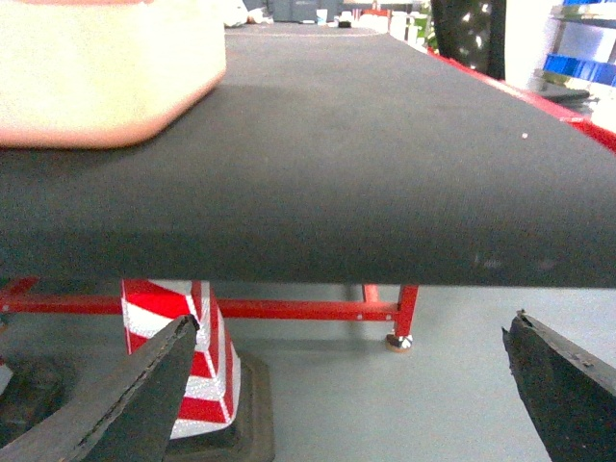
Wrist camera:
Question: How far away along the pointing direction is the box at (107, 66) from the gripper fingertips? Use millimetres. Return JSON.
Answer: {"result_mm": 177}

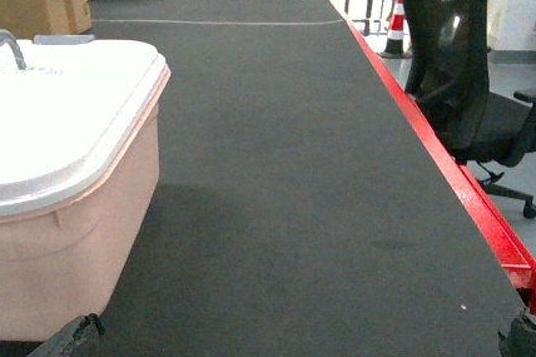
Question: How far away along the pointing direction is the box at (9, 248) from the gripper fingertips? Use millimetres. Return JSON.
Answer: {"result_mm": 182}

